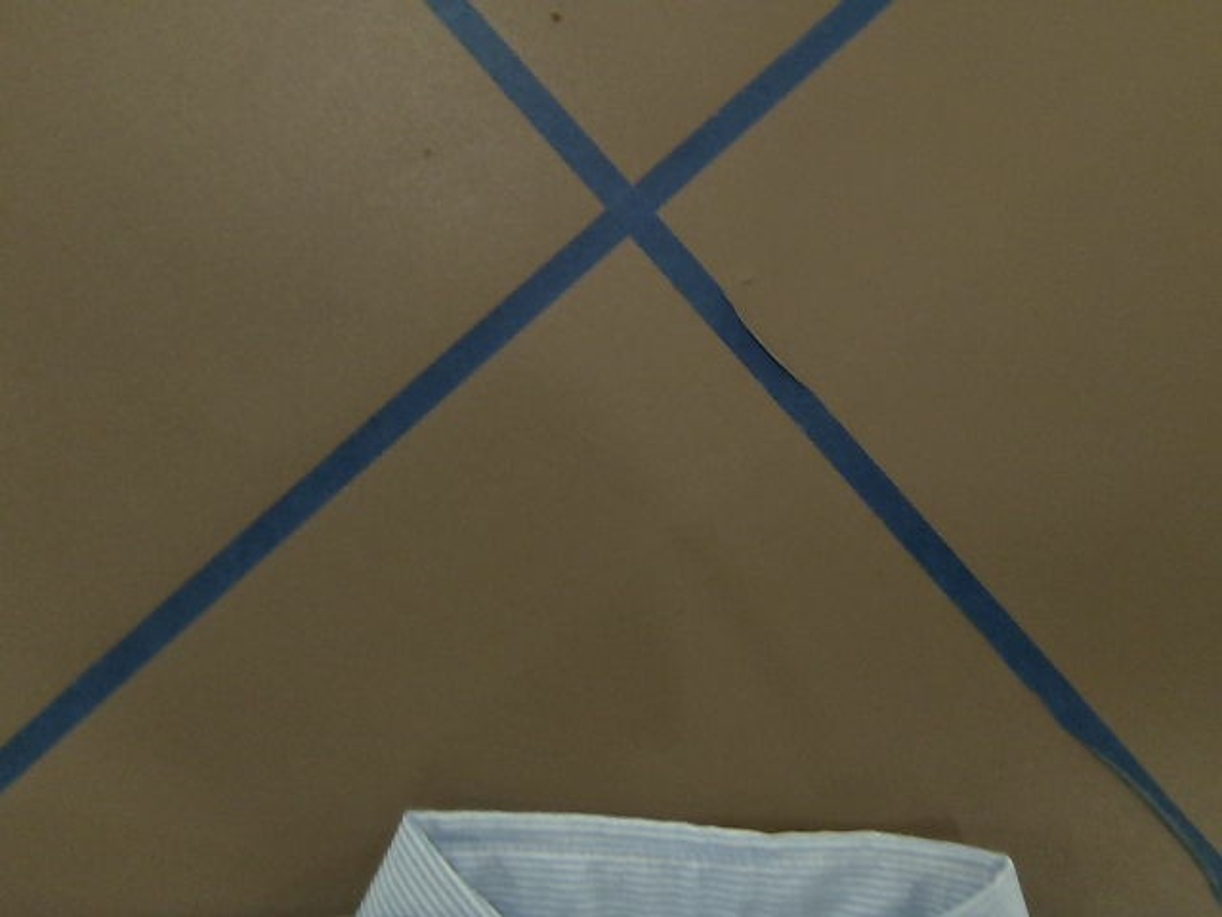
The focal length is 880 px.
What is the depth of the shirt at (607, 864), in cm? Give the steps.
Physical size ≈ 17.1 cm
Edges: (382, 864), (1011, 864)
Apparent size = 1011 − 382 = 629 px
Depth = focal length × physical size ÷ apparent size = 880 × 17.1 ÷ 629 = 23.9 cm
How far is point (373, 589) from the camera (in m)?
0.250
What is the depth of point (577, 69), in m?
0.257
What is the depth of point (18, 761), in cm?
24.4
